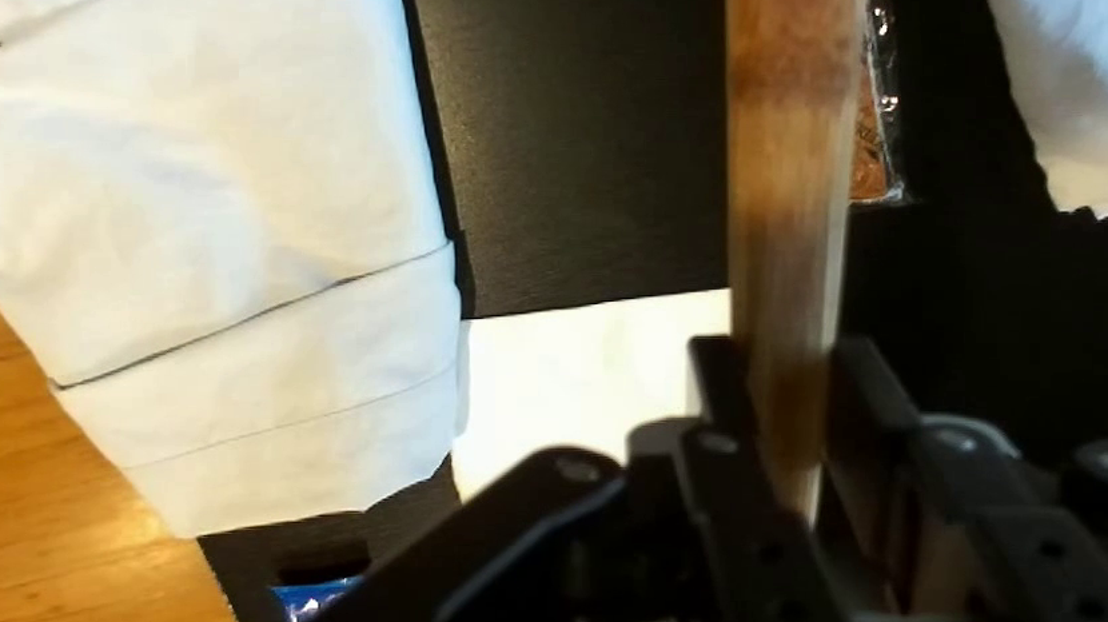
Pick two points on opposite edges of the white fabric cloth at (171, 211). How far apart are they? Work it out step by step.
True size ≈ 22.4 cm
Opposite edges: (24, 338), (404, 14)
Size in pixels = √((404 - 24)² + (338 - 14)²) = 499 px
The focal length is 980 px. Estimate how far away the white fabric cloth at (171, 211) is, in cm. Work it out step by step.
Depth = focal length × true size / size in pixels = 980 × 22.4 / 499 = 44.0 cm
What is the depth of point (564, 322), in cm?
46.4
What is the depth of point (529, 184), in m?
0.443
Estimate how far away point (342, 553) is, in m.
0.503
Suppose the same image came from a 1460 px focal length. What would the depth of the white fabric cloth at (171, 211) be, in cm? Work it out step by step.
Depth = focal length × true size / size in pixels = 1460 × 22.4 / 499 = 65.5 cm
